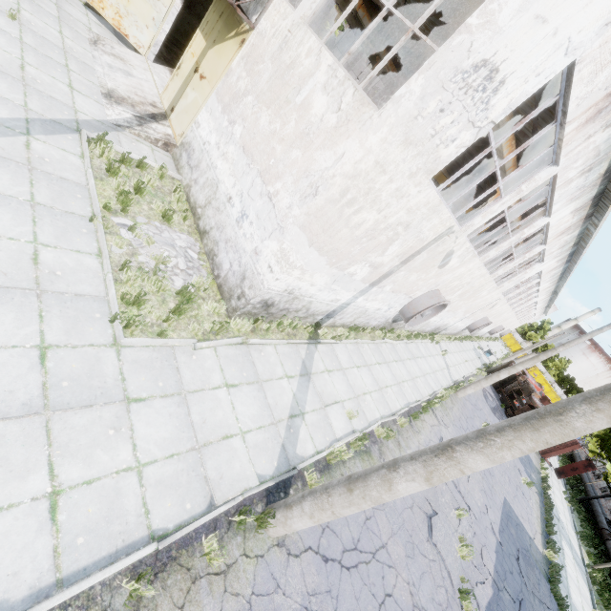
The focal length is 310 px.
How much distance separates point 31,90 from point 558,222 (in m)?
17.2

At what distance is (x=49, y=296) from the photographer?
4.93 metres

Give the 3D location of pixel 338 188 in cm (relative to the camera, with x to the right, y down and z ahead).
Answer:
(66, -234, 611)

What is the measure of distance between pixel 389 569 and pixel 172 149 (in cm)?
1318

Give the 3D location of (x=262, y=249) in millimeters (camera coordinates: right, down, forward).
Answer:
(-1029, -1323, 7238)

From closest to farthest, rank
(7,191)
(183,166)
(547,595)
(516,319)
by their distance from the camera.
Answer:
1. (7,191)
2. (183,166)
3. (547,595)
4. (516,319)

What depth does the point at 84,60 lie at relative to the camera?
9617 mm

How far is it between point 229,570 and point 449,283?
1225 centimetres

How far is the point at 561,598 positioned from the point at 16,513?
741 inches

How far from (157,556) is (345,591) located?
384 centimetres

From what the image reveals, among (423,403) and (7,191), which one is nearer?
(7,191)

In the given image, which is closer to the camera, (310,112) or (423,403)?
(310,112)

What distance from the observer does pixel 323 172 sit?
6.38 meters

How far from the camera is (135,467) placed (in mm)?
4457

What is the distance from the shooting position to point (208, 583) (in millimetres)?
4312

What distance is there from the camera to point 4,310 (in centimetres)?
438

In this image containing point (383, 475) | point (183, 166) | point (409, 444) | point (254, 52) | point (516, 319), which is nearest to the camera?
point (383, 475)

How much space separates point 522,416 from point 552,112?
1245 cm

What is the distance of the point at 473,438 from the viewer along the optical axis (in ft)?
12.2

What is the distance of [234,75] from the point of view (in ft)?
28.0

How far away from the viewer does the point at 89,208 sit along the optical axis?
21.3 ft

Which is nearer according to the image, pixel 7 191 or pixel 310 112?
pixel 7 191

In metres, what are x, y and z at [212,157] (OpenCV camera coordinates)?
(-2.68, -4.27, 8.79)
